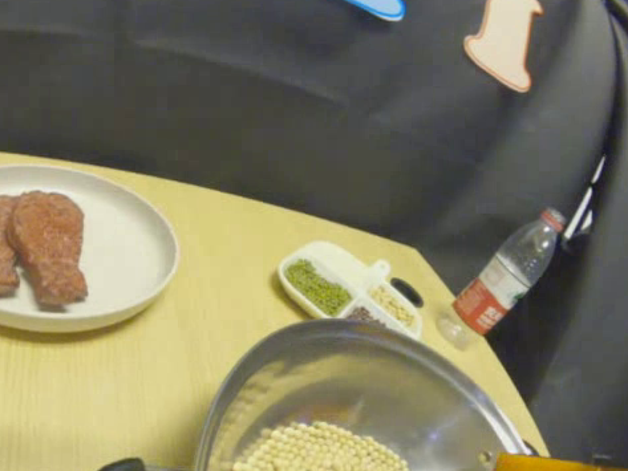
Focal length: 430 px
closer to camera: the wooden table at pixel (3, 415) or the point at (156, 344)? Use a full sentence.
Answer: From the camera's viewpoint, the closer of the wooden table at pixel (3, 415) and the point at (156, 344) is the wooden table at pixel (3, 415).
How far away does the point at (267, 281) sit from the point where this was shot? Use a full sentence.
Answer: From the viewpoint of this photo, the point at (267, 281) is 43.0 cm away.
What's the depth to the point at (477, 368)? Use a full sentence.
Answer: The camera is separated from the point at (477, 368) by 54.2 cm.
